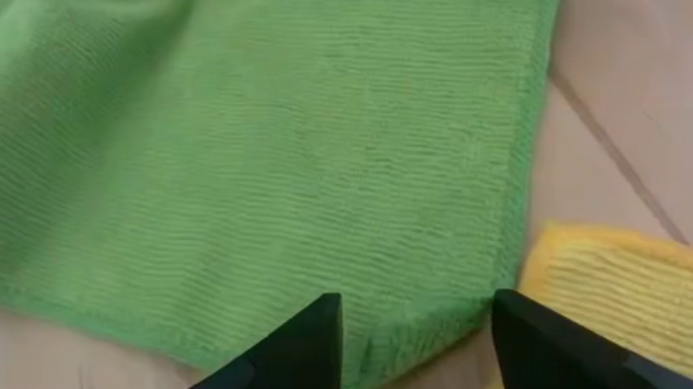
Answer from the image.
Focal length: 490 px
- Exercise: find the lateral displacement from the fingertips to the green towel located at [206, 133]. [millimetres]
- Left: 62 mm
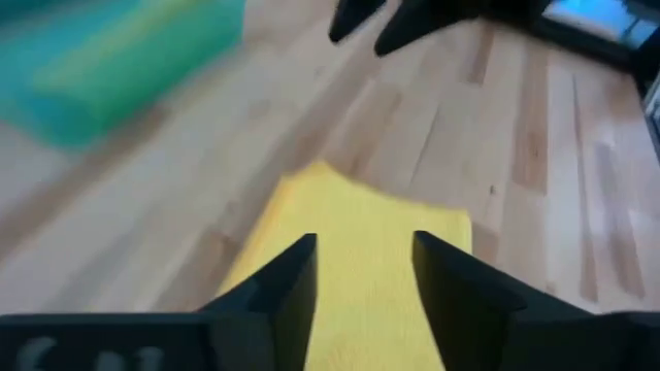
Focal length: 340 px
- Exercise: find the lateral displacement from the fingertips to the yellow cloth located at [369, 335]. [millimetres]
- Right: 14 mm
